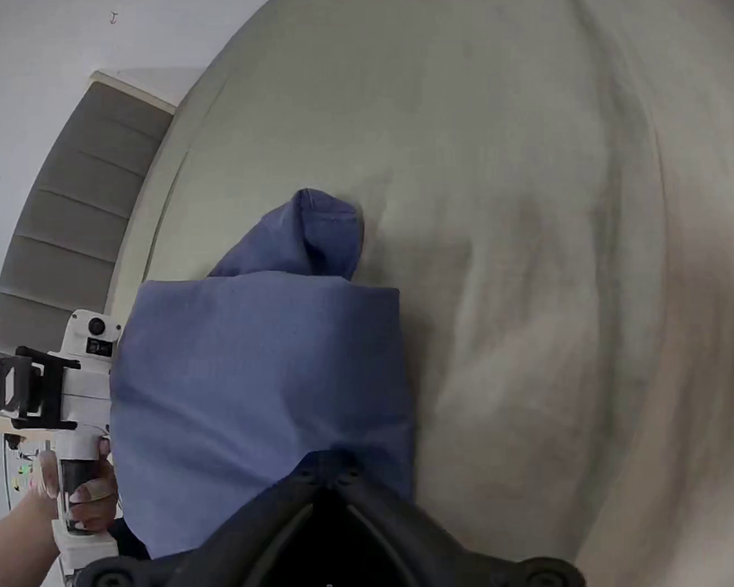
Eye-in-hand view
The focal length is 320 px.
Q: What's the camera's distance to the surface at [432, 69]? [cm]
A: 13.4
Q: What's the camera's distance to the surface at [108, 296]? [cm]
A: 66.1
Q: What's the camera's distance to the surface at [337, 460]? [cm]
A: 9.4
Q: What's the camera's distance to the surface at [546, 245]? [cm]
A: 8.5
Q: What's the camera's distance to the surface at [314, 98]? [cm]
A: 19.6
Q: What's the camera's distance to the surface at [137, 118]? [cm]
A: 80.2
Q: I'd like to know the distance between the surface at [546, 245] and the surface at [346, 85]. [cm]
A: 16.4
Q: Give me the depth of the surface at [346, 85]. [cm]
A: 17.6
